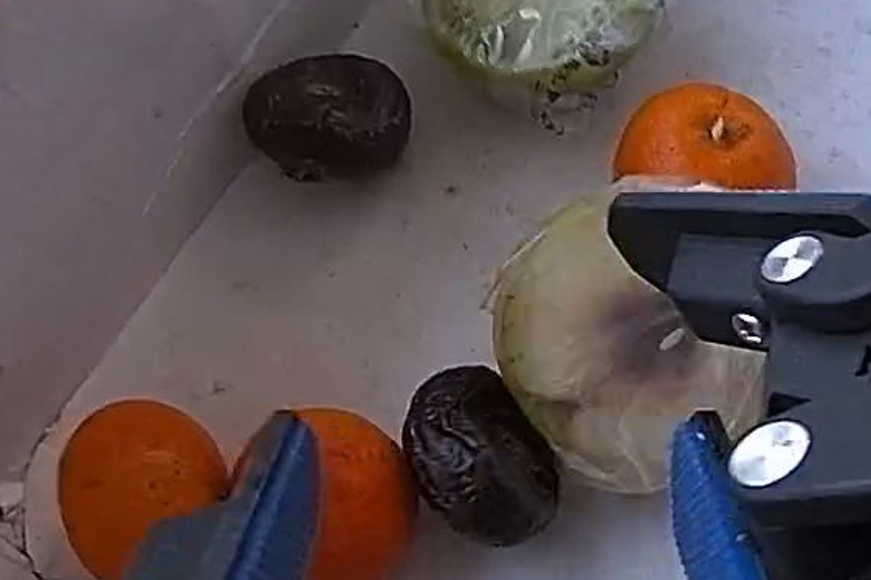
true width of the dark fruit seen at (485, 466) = 26 millimeters.
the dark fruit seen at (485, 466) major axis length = 38 millimeters.
